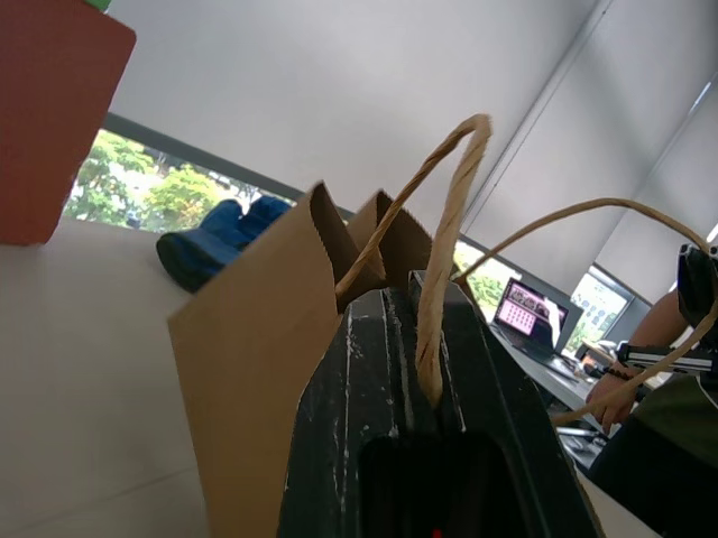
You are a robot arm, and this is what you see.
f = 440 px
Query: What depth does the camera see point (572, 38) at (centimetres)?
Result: Its depth is about 117.5 cm.
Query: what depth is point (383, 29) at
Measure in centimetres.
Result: 87.0 cm from the camera.
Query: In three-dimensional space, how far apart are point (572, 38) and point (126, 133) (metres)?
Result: Approximately 1.138 m.
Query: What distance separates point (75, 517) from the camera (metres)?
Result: Somewhere near 0.219 m.
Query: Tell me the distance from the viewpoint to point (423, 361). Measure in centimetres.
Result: Its depth is about 6.3 cm.
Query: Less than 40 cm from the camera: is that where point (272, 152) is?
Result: No.
